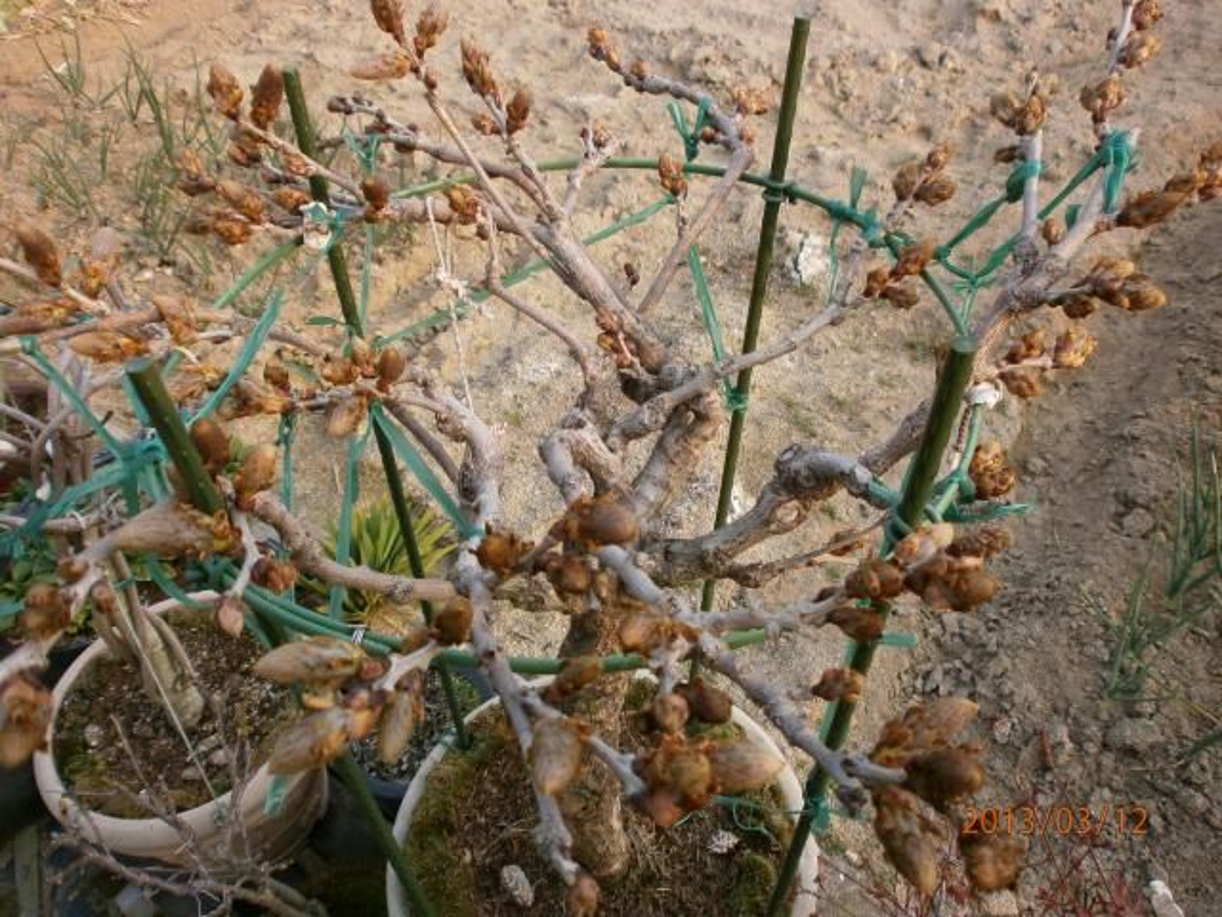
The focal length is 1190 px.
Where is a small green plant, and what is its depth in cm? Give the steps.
Position in the image: (1171, 581)
Opposite edges: (1121, 698), (1217, 457)
Size in the image = √((1217 - 1121)² + (698 - 457)²) = 259 px
True size ≈ 23.4 cm
Depth = focal length · true size / size in the image = 1190 · 23.4 / 259 = 107.5 cm
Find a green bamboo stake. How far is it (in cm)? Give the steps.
Position in the image: (764, 268)
Opposite edges: (707, 606), (799, 16)
Size in the image = √((799 - 707)² + (606 - 16)²) = 597 px
True size ≈ 38.4 cm
Depth = focal length · true size / size in the image = 1190 · 38.4 / 597 = 76.5 cm
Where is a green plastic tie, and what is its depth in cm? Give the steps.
Position in the image: (346, 514)
Opposite edges: (333, 619), (367, 425)
Size in the image = √((367 - 333)² + (619 - 425)²) = 197 px
True size ≈ 11.3 cm
Depth = focal length · true size / size in the image = 1190 · 11.3 / 197 = 68.3 cm
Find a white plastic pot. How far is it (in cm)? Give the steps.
Position in the image: (195, 820)
Opposite edges: (35, 770), (302, 835)
Size in the image = √((302 - 35)² + (835 - 770)²) = 275 px
True size ≈ 19.8 cm
Depth = focal length · true size / size in the image = 1190 · 19.8 / 275 = 85.7 cm
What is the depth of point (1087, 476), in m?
1.350
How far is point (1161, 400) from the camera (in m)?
1.389
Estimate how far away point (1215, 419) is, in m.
1.324
